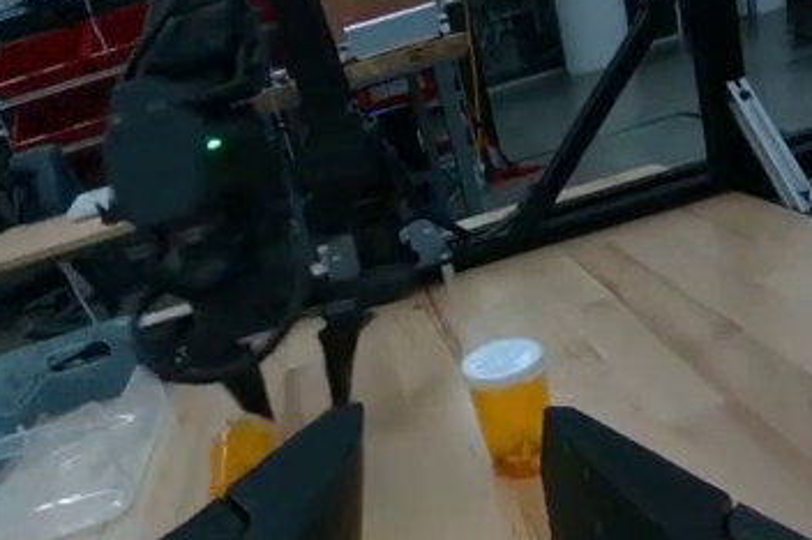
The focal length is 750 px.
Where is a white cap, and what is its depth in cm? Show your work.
Location: (504, 363)
Opposite edges: (462, 371), (544, 355)
Size in pixels = √((544 - 462)² + (371 - 355)²) = 84 px
Real size ≈ 4.5 cm
Distance = focal length × real size / size in pixels = 750 × 4.5 / 84 = 40.2 cm
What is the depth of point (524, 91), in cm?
530.0
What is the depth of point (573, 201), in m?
0.81
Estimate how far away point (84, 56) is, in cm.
403.0
